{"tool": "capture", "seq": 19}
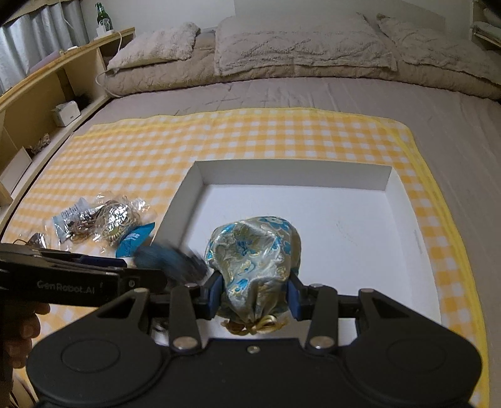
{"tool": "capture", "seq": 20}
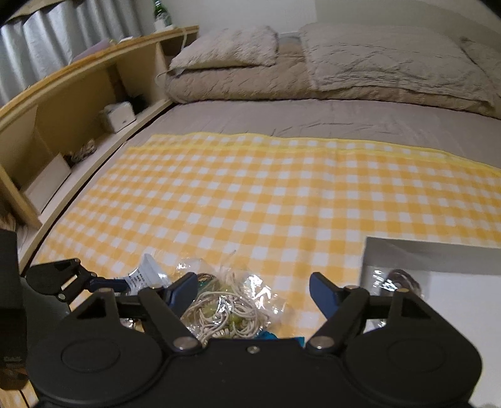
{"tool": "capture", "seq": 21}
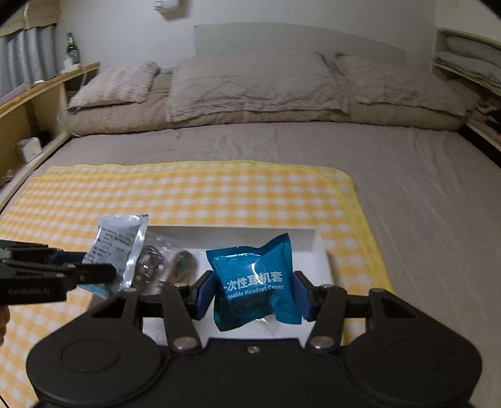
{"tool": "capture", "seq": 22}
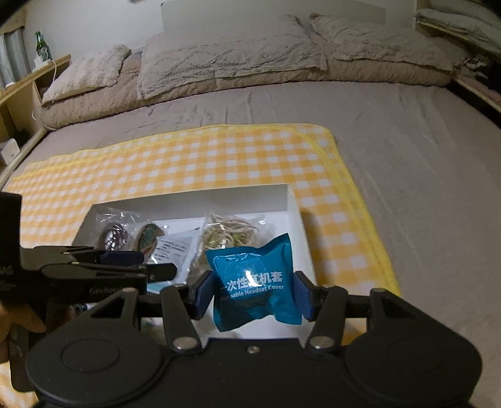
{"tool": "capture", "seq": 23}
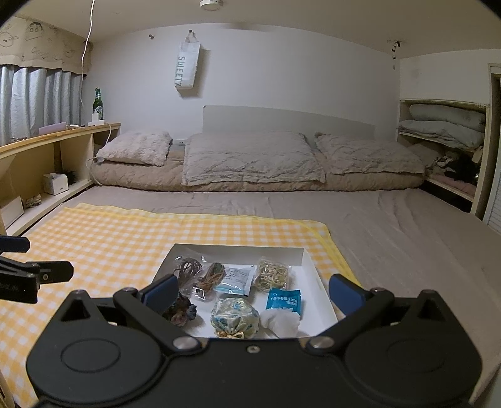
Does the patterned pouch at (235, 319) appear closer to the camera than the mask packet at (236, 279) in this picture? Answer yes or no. Yes.
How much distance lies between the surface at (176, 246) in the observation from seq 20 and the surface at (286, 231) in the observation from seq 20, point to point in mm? 154 mm.
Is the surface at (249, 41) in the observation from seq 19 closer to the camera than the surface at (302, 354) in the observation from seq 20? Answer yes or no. No.
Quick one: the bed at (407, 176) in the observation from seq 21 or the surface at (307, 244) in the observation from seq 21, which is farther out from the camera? The bed at (407, 176) in the observation from seq 21.
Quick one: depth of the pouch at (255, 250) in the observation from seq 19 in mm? 126 mm.
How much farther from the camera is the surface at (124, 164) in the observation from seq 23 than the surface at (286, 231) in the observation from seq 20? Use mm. 704 mm.
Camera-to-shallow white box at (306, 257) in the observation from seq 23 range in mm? 520 mm.
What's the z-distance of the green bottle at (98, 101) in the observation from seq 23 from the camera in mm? 1079 mm.
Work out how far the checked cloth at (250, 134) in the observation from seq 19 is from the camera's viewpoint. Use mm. 473 mm.
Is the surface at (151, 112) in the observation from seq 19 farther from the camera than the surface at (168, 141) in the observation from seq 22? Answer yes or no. Yes.
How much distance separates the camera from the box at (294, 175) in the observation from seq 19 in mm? 345 mm.
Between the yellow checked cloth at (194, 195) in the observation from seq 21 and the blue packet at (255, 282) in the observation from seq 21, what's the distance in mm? 395 mm.
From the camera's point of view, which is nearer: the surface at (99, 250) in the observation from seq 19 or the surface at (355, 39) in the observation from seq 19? The surface at (99, 250) in the observation from seq 19.
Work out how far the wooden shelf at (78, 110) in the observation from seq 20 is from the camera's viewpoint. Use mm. 586 mm.
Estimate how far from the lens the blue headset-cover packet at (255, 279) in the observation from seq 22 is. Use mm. 120 mm.
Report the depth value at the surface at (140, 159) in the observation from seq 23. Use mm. 1020 mm.
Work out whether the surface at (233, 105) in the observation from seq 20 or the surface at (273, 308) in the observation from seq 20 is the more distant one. The surface at (233, 105) in the observation from seq 20.
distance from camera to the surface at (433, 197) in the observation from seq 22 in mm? 333 mm.
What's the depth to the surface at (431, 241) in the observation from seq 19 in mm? 265 mm.
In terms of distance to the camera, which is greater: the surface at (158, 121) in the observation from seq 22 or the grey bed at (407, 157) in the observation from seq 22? The surface at (158, 121) in the observation from seq 22.
